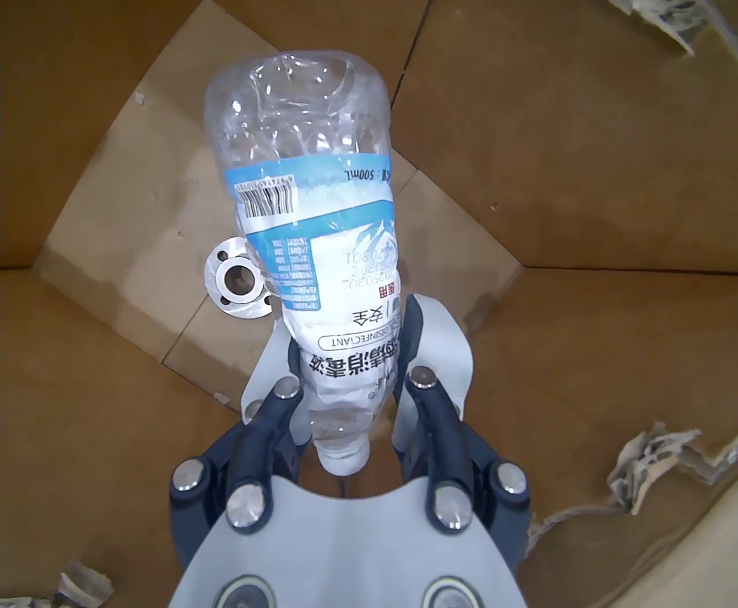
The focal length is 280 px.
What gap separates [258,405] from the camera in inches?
3.34

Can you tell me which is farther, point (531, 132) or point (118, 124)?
point (118, 124)

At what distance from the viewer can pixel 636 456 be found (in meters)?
0.081

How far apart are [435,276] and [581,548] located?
0.159 metres

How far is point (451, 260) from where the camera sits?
0.674ft

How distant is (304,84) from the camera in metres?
0.072

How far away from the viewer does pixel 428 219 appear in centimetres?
19.8

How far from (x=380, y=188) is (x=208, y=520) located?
9.6 centimetres

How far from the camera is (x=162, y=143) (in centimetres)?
18.4

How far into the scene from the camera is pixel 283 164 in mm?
76

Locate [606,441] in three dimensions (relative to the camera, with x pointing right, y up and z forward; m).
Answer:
(0.084, -0.048, 0.092)

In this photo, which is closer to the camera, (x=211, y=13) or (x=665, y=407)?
(x=665, y=407)

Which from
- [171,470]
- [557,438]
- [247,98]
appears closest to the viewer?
[247,98]

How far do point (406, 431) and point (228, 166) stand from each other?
0.093m

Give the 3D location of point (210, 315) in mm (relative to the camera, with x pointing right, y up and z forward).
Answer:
(-111, -11, 205)

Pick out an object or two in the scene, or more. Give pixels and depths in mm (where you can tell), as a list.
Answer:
- metal flange (238, 282): 201 mm
- crumpled clear bottle (305, 218)

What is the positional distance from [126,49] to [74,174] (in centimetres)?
8.5

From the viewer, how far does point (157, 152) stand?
0.607 feet
